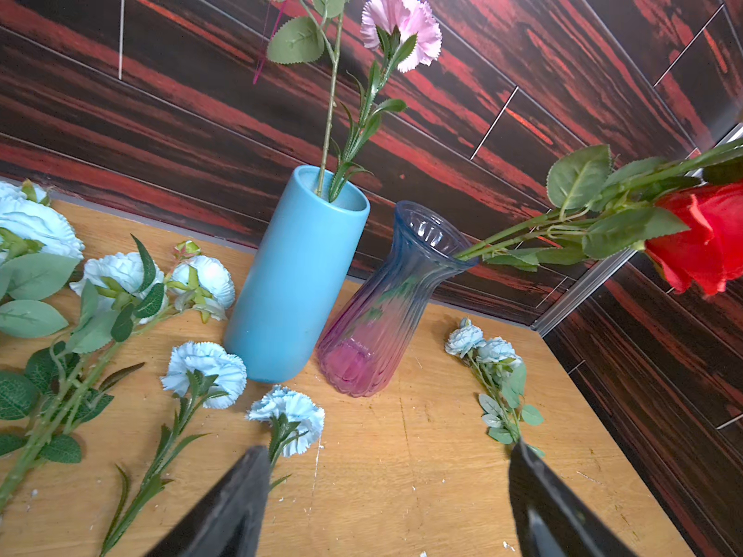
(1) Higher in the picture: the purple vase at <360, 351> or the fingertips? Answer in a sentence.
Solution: In the picture, the purple vase at <360, 351> appears higher than the fingertips.
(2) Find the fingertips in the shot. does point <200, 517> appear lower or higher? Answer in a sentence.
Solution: Point <200, 517> is lower in the shot.
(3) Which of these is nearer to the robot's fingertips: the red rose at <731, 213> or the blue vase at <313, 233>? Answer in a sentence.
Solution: Closest is the blue vase.
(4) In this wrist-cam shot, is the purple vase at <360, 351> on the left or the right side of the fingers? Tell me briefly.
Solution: The purple vase at <360, 351>? left.
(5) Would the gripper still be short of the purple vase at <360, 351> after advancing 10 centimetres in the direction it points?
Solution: Yep.
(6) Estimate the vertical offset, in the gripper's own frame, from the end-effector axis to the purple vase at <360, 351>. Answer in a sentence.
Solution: Move the gripper 13.9 centimetres down.
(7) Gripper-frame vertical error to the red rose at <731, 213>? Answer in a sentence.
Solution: Shift 4.3 centimetres up.
